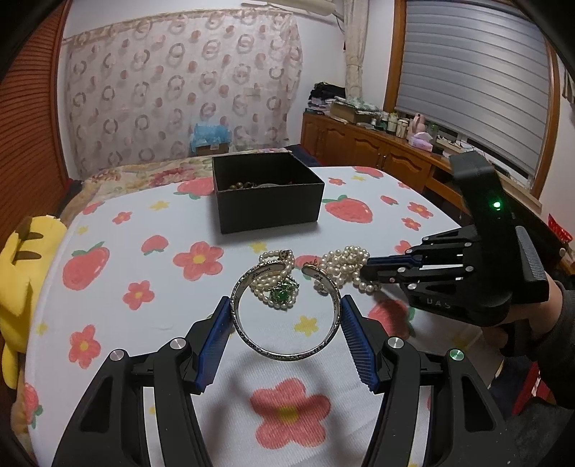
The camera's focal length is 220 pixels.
nearer the camera? the surface at (109, 167) or the surface at (339, 212)
The surface at (339, 212) is closest.
What's the camera depth reading for the wooden sideboard at (377, 158)? Answer not visible if you can't see it.
It's roughly 1.44 m from the lens.
Give the depth of the cloth at (341, 235) relative to the camera. Answer not visible if you can't see it.
Depth: 0.28 m.
